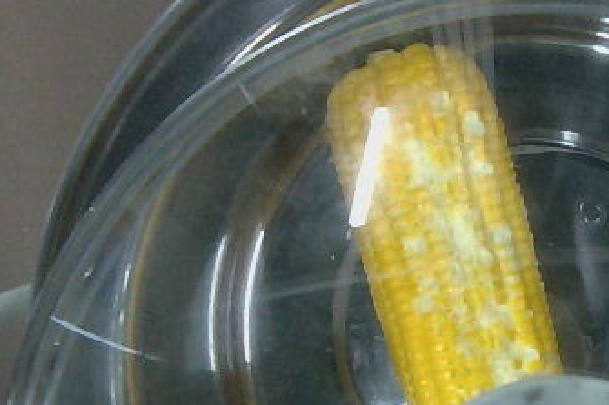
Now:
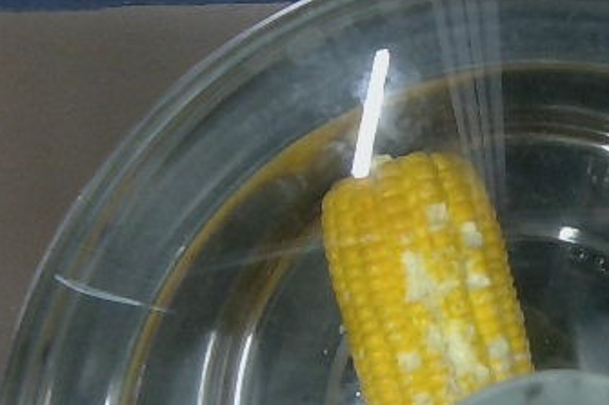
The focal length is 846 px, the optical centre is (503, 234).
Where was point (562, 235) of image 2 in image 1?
[564, 134]
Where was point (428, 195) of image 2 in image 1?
[430, 83]
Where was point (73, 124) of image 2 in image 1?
[83, 49]
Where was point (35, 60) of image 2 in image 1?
out of view
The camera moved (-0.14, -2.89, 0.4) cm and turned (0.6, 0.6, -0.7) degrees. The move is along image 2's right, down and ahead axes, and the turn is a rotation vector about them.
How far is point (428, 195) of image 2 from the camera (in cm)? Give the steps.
In image 1: (430, 83)
Lens distortion: small
Without the rotation = (430, 83) rotated by (-0.6, -0.6, 0.7) degrees = (423, 91)
Parallax in y = 91 - 195 = -104 px
Pixels from centre = 91 - 234 = -143 px
Depth = (focal length * move down - pixels from centre * move ahead) / parallax = (846 * (-2.89) - (-143) * 0.4) / (-104) = (-2444.94 - (-57.2)) / (-104) = -2387.74 / (-104) = 23.0 cm
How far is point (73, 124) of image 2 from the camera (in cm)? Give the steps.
In image 1: (83, 49)
Lens distortion: small
Without the rotation = (83, 49) rotated by (-0.6, -0.6, 0.7) degrees = (75, 52)
Parallax in y = 52 - 124 = -72 px
Pixels from centre = 52 - 234 = -182 px
Depth = (focal length * move down - pixels from centre * move ahead) / parallax = (846 * (-2.89) - (-182) * 0.4) / (-72) = (-2444.94 - (-72.8)) / (-72) = -2372.14 / (-72) = 32.9 cm
